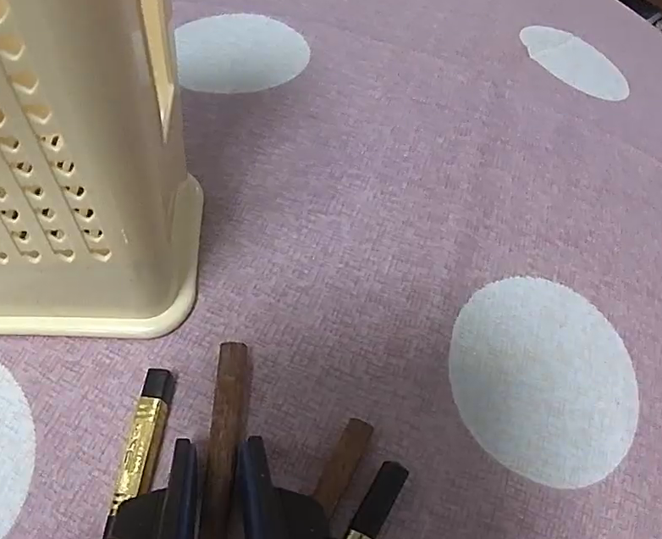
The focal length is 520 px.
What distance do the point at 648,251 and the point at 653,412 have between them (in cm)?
6.9

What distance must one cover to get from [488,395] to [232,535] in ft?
0.265

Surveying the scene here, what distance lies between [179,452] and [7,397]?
2.44 inches

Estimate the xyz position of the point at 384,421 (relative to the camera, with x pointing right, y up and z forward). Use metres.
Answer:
(0.015, -0.040, 0.135)

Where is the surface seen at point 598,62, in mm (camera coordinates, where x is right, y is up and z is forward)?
(167, 125, 268)

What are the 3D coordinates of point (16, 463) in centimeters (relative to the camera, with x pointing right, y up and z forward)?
(-8.3, -5.2, 11.4)

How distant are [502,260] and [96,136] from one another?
13.5cm

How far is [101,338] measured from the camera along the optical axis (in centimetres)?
13.8

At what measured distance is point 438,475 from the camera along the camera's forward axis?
12.9 cm

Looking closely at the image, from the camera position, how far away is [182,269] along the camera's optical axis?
0.474 feet

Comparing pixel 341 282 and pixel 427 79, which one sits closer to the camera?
pixel 341 282

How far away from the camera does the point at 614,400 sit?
14.8 cm

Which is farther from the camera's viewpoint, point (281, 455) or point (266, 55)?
point (266, 55)

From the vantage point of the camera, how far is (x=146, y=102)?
0.087 meters

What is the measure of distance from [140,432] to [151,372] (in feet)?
0.056

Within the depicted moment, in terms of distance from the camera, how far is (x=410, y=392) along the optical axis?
14.1 cm

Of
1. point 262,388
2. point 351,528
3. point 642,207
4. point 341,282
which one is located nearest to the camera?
point 351,528

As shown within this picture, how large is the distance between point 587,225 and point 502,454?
3.98 inches

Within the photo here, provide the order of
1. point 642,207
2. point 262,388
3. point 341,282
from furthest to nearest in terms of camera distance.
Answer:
point 642,207 → point 341,282 → point 262,388

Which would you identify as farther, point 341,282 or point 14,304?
point 341,282

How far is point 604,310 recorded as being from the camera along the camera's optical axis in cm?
16.6

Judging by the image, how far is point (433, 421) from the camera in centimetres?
13.7

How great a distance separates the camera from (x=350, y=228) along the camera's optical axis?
0.170 meters
